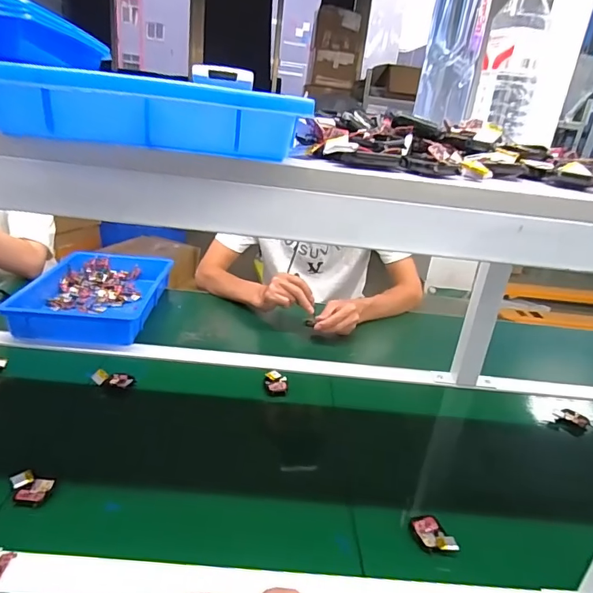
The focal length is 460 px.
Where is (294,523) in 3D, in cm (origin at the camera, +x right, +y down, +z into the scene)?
(-0.2, 27.6, 56.0)

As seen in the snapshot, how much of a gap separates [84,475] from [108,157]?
4.042 feet

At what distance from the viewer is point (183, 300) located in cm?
109.9

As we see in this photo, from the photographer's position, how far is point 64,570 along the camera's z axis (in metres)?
0.474

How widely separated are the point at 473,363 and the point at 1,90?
0.774 meters

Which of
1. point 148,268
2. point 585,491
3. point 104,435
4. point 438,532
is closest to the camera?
point 438,532

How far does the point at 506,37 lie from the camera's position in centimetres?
55.6

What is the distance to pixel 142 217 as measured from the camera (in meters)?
0.336

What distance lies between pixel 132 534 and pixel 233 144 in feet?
1.482

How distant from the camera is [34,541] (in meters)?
0.485

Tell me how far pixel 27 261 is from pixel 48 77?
88.1 centimetres

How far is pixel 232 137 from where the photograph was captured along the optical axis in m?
0.314

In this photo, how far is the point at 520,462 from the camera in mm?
851

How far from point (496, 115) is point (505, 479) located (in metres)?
0.658

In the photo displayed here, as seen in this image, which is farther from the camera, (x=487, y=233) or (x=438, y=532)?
(x=438, y=532)

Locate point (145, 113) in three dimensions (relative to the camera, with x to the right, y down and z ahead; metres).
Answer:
(-0.099, -0.120, 0.303)

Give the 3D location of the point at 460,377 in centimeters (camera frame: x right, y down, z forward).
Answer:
(29.8, 14.7, 83.8)

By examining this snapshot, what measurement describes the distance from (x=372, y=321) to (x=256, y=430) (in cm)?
45.6

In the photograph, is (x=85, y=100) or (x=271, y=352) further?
(x=271, y=352)

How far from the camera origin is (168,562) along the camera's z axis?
0.524 m

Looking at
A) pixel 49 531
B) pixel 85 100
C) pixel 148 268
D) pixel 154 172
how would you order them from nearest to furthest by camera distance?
pixel 85 100 → pixel 154 172 → pixel 49 531 → pixel 148 268

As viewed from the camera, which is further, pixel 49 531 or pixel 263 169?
pixel 49 531

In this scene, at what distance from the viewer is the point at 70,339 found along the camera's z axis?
2.710ft
